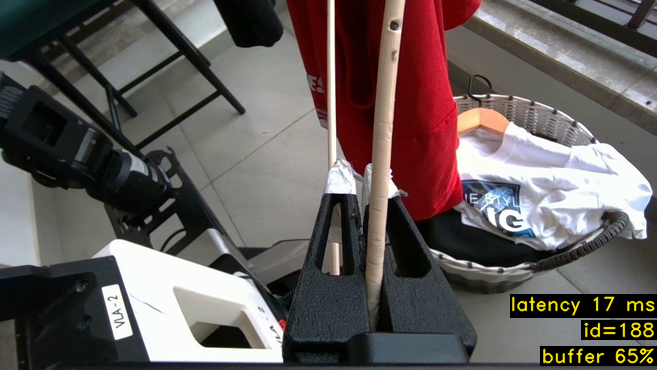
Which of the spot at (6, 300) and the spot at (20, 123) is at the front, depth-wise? The spot at (6, 300)
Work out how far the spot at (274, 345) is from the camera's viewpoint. 38.7 cm
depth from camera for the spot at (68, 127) 42.5 cm
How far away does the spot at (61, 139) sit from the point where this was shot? 41.8 cm
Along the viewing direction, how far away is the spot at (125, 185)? 50.7 cm
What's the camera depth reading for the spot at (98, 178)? 48.0 cm
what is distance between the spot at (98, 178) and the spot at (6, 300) 32.2 cm
